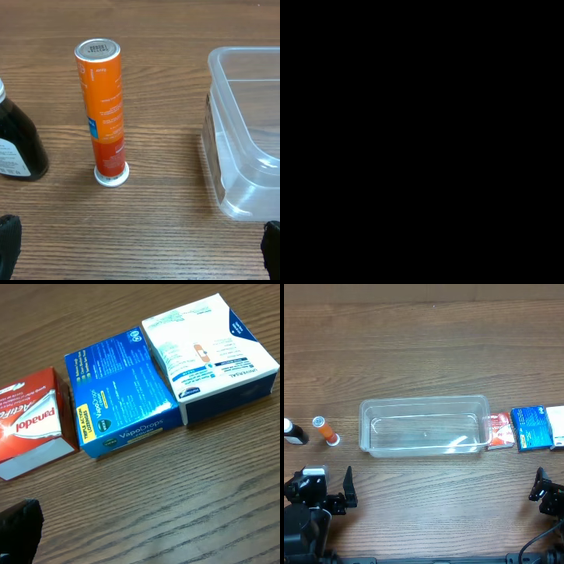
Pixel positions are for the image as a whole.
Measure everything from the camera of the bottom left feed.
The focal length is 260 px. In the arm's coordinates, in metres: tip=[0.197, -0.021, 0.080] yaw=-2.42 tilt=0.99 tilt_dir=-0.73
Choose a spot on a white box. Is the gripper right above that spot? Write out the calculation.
White box: pixel (211, 357)
Where the gripper would land: (186, 542)
Gap right in the image ≈ 0.029 m
Gap up in the image ≈ 0.129 m
Image right, in the arm's axes = (cos(yaw), sin(yaw)) = (cos(-2.42), sin(-2.42)) = (-0.751, -0.661)
Image up, in the arm's axes = (-sin(yaw), cos(yaw)) = (0.661, -0.751)
Move = gap right · image right + gap up · image up = 0.029 · (-0.751, -0.661) + 0.129 · (0.661, -0.751) = (0.063, -0.116) m
New position = tip + move = (0.197, -0.021) + (0.063, -0.116) = (0.260, -0.137) m
Distance to move = √(0.063² + (-0.116)²) = 0.132 m
Lined up (within 0.02 m)? 0.132 ≥ 0.02, so no
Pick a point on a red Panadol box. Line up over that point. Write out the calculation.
Red Panadol box: pixel (24, 424)
Where the gripper would land: (186, 542)
Gap right in the image ≈ -0.133 m
Gap up in the image ≈ 0.091 m
Image right, in the arm's axes = (cos(yaw), sin(yaw)) = (cos(-2.42), sin(-2.42)) = (-0.751, -0.661)
Image up, in the arm's axes = (-sin(yaw), cos(yaw)) = (0.661, -0.751)
Move = gap right · image right + gap up · image up = -0.133 · (-0.751, -0.661) + 0.091 · (0.661, -0.751) = (0.160, 0.020) m
New position = tip + move = (0.197, -0.021) + (0.160, 0.020) = (0.357, -0.001) m
Distance to move = √(0.160² + 0.020²) = 0.161 m
Lined up to begin with (within 0.02 m)? 0.161 ≥ 0.02, so no
